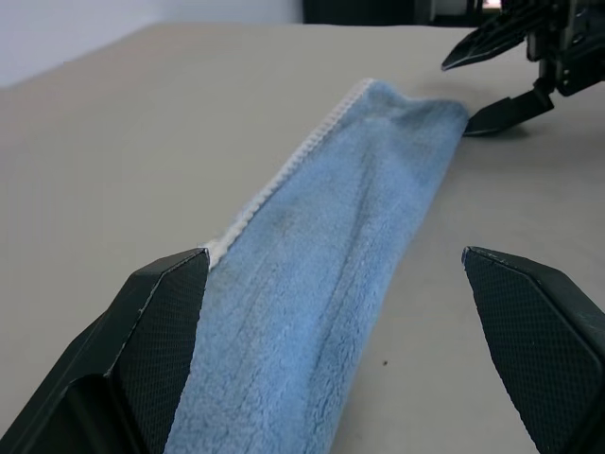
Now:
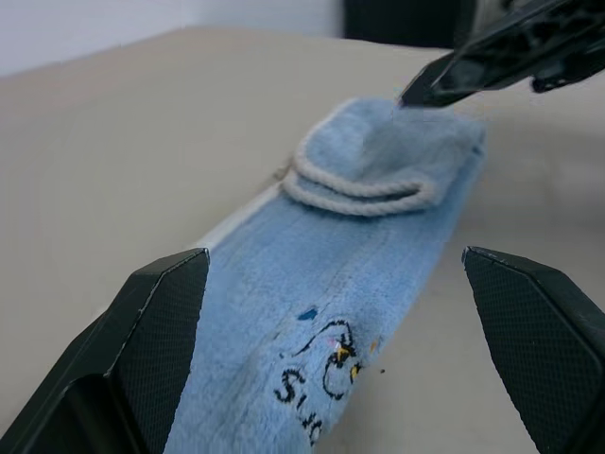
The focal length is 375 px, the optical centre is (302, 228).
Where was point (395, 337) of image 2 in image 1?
[385, 327]
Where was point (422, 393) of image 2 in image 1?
[415, 379]
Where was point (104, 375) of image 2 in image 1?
on the gripper
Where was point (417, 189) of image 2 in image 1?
moved
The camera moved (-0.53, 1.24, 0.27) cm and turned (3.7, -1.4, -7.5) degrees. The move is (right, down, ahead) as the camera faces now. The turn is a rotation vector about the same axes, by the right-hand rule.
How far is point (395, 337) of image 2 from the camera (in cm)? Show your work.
In image 1: (385, 327)
Lens distortion: small
Without the rotation = (385, 327) rotated by (-3.7, 1.4, 7.5) degrees = (381, 365)
Disparity in y = 365 - 337 = 28 px
Pixels from centre = 365 - 228 = 137 px
Depth = (focal length * move down - pixels from centre * move ahead) / disparity = (375 * 1.24 - 137 * 0.27) / 28 = (465 - 36.99) / 28 = 428.01 / 28 = 15.3 cm
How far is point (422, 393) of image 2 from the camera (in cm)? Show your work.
In image 1: (415, 379)
Lens distortion: small
Without the rotation = (415, 379) rotated by (-3.7, 1.4, 7.5) degrees = (405, 424)
Disparity in y = 424 - 393 = 31 px
Pixels from centre = 424 - 228 = 196 px
Depth = (focal length * move down - pixels from centre * move ahead) / disparity = (375 * 1.24 - 196 * 0.27) / 31 = (465 - 52.92) / 31 = 412.08 / 31 = 13.3 cm
